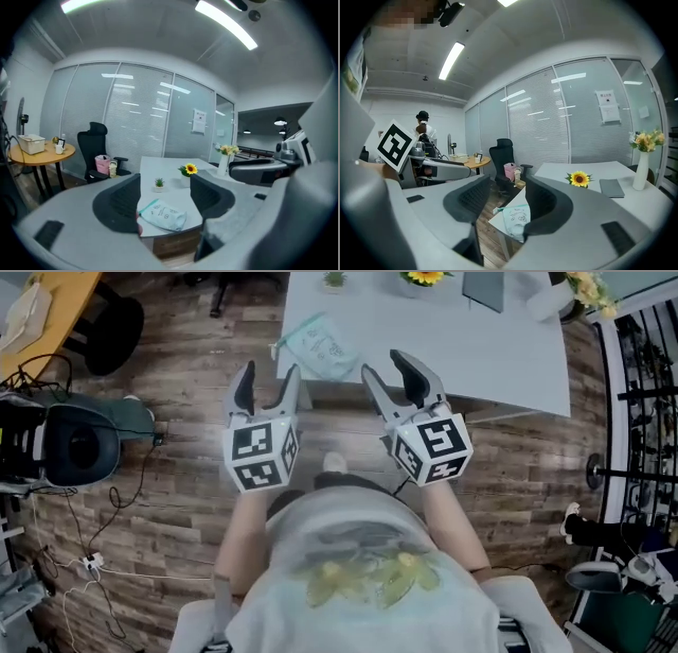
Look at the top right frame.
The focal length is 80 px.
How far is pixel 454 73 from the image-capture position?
1.846 meters

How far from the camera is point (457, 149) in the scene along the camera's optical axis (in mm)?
2486

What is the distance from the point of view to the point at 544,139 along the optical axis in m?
1.224

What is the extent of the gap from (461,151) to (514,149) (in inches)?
82.06

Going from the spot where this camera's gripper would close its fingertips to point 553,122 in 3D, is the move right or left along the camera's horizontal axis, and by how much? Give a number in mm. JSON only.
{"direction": "right", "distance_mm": 731}

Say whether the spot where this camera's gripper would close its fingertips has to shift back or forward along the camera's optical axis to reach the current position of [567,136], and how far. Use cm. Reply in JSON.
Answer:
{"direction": "forward", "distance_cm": 91.3}

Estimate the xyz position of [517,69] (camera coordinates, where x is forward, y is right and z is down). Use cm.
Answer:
(148.7, 22.0, -146.0)

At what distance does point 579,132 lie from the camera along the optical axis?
2.999 ft

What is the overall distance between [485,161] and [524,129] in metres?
0.926

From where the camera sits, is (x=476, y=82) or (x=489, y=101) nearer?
(x=489, y=101)

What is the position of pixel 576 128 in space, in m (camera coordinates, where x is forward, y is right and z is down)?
(0.941, 0.986, -0.087)

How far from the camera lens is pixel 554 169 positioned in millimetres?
751

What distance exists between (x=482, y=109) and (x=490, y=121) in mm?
498

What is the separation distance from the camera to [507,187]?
3.275ft

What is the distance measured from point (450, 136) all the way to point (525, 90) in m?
2.356

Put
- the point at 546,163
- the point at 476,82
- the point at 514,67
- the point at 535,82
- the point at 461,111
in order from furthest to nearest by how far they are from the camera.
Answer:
the point at 461,111
the point at 476,82
the point at 514,67
the point at 535,82
the point at 546,163

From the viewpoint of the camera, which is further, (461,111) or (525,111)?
(461,111)

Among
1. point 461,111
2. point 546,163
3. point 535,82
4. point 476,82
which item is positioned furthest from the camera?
point 461,111

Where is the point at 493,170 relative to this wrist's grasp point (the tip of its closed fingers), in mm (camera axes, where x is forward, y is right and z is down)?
(1821, -350, 863)

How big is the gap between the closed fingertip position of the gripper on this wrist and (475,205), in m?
0.055

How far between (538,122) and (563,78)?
34.42 inches

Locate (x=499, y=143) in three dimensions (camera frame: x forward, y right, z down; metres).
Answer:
(1.305, -0.126, 0.136)

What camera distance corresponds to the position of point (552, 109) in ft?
3.733

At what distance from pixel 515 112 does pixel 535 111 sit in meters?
0.406

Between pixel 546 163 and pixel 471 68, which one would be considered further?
pixel 471 68

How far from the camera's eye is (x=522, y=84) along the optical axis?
1.440 m

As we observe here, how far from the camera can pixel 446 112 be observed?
7.726 ft
